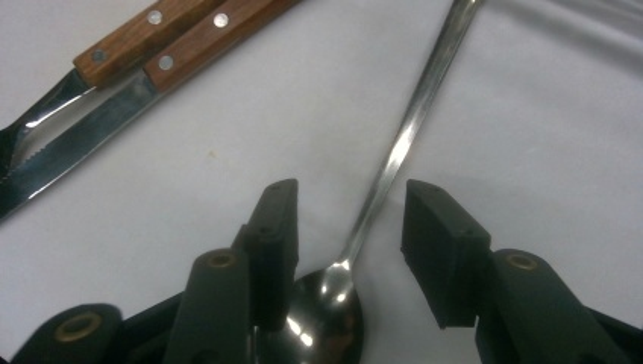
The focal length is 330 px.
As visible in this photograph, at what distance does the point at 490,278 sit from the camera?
0.067m

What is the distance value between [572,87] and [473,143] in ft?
0.136

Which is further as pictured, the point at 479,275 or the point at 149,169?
the point at 149,169

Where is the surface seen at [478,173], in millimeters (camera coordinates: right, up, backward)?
(59, 3, -121)

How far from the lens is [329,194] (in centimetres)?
12.7

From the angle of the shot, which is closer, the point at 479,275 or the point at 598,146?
the point at 479,275

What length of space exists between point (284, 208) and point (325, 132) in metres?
0.053

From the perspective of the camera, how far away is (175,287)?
0.129 metres

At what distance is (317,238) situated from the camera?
0.125 metres

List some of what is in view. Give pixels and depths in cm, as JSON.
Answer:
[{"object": "metal spoon", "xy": [379, 188], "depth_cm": 12.5}]

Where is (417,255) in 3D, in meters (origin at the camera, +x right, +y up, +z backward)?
(0.026, -0.020, -0.089)

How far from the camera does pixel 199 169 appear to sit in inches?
5.24

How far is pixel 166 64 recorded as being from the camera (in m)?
0.127

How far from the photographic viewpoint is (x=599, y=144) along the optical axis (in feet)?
0.386

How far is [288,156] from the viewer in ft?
0.426

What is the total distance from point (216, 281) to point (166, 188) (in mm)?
85

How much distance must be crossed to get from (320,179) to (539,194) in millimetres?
80
